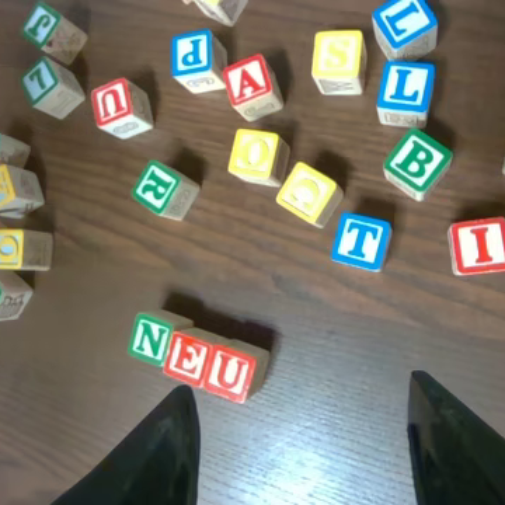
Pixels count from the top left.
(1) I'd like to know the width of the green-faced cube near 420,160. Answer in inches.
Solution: Maybe 1.2 inches.
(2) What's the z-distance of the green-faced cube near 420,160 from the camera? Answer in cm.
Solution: About 26.7 centimeters from the camera.
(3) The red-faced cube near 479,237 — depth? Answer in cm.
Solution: 25.5 centimeters from the camera.
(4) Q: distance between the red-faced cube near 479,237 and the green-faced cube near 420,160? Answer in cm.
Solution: Just about 5.6 centimeters.
